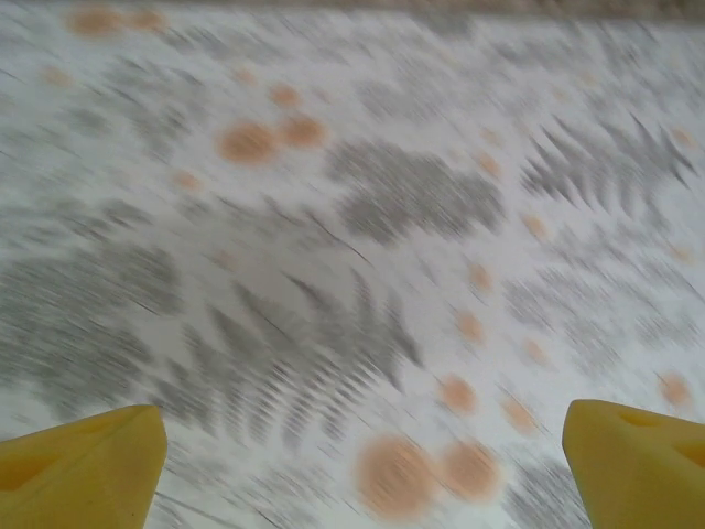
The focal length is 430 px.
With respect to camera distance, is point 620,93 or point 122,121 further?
point 620,93

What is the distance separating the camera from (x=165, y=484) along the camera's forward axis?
212mm

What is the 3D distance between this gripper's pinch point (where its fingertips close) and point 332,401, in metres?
0.15

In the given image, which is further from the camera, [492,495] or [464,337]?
[464,337]

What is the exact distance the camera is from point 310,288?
10.49 inches

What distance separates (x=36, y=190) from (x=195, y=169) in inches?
3.96

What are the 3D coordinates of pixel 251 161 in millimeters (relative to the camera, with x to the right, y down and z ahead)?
(-74, -74, 304)

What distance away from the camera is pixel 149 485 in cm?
8.9

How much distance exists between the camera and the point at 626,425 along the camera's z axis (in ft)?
0.25

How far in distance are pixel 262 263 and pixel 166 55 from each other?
0.674 feet

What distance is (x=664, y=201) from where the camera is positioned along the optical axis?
1.079 ft

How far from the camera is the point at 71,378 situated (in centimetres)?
22.9

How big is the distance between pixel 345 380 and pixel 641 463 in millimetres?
185

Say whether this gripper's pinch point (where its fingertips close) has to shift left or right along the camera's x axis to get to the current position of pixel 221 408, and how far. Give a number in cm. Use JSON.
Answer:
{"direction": "left", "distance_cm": 7.4}

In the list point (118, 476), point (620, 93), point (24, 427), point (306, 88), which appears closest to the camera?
point (118, 476)

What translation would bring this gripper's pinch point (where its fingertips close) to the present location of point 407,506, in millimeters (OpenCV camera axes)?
(24, 89, 125)

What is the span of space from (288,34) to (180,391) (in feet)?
0.99

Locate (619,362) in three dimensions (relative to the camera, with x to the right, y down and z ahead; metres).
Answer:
(0.165, 0.061, 0.266)

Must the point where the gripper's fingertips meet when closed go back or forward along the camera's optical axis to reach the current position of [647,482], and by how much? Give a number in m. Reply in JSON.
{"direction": "back", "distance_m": 0.025}

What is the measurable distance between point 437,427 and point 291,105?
252mm

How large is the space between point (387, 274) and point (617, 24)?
37.8cm

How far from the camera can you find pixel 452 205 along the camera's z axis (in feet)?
1.00

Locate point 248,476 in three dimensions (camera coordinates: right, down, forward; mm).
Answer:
(-55, 108, 217)

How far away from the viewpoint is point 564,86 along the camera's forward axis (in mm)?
376

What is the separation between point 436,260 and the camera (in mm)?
284

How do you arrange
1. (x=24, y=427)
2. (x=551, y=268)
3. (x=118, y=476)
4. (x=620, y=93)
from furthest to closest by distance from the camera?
(x=620, y=93)
(x=551, y=268)
(x=24, y=427)
(x=118, y=476)
